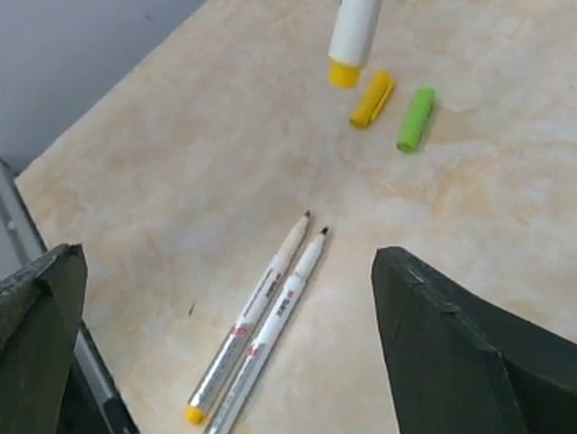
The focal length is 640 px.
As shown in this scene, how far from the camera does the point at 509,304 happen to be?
29.3 cm

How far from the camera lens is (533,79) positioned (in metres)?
0.360

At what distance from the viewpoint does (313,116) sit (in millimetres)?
429

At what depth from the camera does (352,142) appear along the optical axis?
0.397m

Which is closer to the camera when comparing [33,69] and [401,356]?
[401,356]

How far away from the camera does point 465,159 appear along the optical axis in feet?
1.148

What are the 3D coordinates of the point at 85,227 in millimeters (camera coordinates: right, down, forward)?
(-155, 8, 479)

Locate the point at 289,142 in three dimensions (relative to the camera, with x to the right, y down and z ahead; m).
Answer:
(0.000, -0.050, 0.425)

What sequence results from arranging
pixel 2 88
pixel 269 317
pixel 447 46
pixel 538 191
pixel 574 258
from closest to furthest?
pixel 574 258
pixel 538 191
pixel 269 317
pixel 447 46
pixel 2 88

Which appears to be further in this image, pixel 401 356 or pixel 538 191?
pixel 538 191

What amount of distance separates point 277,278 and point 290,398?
0.222ft

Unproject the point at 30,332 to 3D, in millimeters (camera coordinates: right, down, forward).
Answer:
(-48, 21, 116)

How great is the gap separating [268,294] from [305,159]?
10.0 centimetres

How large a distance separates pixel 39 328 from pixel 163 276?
28.8cm

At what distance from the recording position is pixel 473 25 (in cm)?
40.7

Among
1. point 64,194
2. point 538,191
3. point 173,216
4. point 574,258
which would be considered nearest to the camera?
point 574,258

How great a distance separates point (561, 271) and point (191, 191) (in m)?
0.246

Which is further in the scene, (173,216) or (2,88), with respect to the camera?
(2,88)

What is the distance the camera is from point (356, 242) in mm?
352

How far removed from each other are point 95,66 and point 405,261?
57.2 centimetres

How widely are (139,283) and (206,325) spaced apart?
71mm

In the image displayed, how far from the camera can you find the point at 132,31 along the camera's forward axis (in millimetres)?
640

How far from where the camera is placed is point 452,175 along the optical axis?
0.348 m
